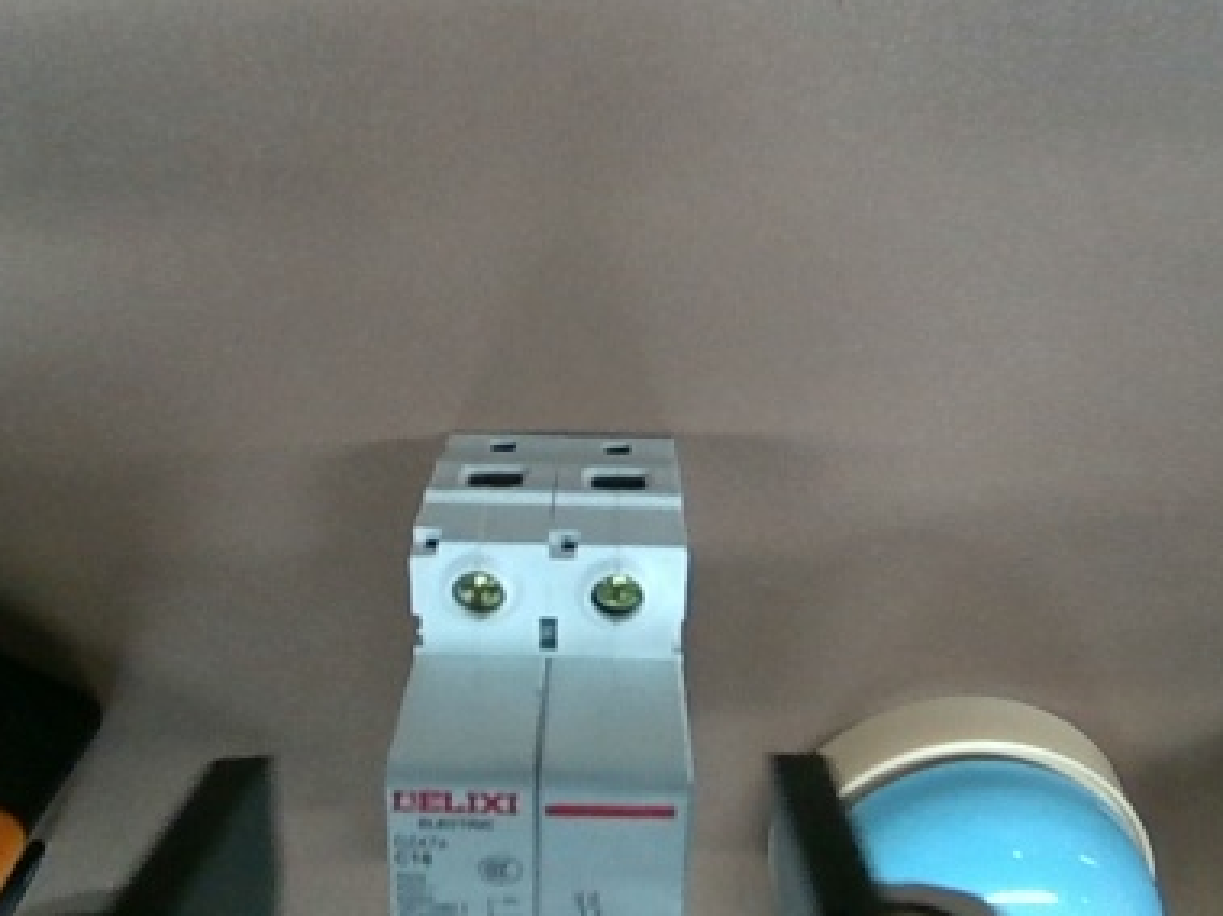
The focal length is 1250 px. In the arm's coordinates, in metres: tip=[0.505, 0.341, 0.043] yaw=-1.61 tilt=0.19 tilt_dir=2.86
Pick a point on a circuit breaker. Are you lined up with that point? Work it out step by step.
Circuit breaker: pixel (540, 798)
Where the gripper would land: (519, 807)
Offset right in the picture ≈ 0.004 m
Offset up in the picture ≈ 0.013 m
Picture right, in the arm's axes = (cos(yaw), sin(yaw)) = (cos(-1.61), sin(-1.61)) = (-0.039, -0.999)
Picture up, in the arm's axes = (-sin(yaw), cos(yaw)) = (0.999, -0.039)
Move = offset right × picture right + offset up × picture up = 0.004 × (-0.039, -0.999) + 0.013 × (0.999, -0.039) = (0.013, -0.005) m
New position = tip + move = (0.505, 0.341) + (0.013, -0.005) = (0.518, 0.336) m
Length of the move = √(0.013² + (-0.005)²) = 0.014 m
Lined up (within 0.02 m)? 0.014 < 0.02, so yes
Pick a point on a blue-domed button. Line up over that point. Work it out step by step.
Blue-domed button: pixel (982, 830)
Where the gripper would land: (519, 807)
Offset right in the picture ≈ 0.067 m
Offset up in the picture ≈ -0.020 m
Picture right, in the arm's axes = (cos(yaw), sin(yaw)) = (cos(-1.61), sin(-1.61)) = (-0.039, -0.999)
Picture up, in the arm's axes = (-sin(yaw), cos(yaw)) = (0.999, -0.039)
Move = offset right × picture right + offset up × picture up = 0.067 × (-0.039, -0.999) + (-0.020) × (0.999, -0.039) = (-0.023, -0.066) m
New position = tip + move = (0.505, 0.341) + (-0.023, -0.066) = (0.482, 0.275) m
Length of the move = √((-0.023)² + (-0.066)²) = 0.070 m
Already lined up (within 0.02 m)? 0.070 ≥ 0.02, so no
